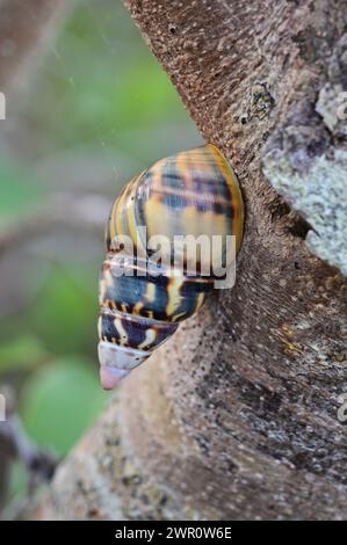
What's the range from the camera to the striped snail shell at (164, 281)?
19.4 cm
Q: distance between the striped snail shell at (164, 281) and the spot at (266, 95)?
4.3 cm
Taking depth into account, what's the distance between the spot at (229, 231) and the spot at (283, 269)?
1.5 cm
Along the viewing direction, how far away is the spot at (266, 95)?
16.8 cm
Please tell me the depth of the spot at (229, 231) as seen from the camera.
18.4 cm
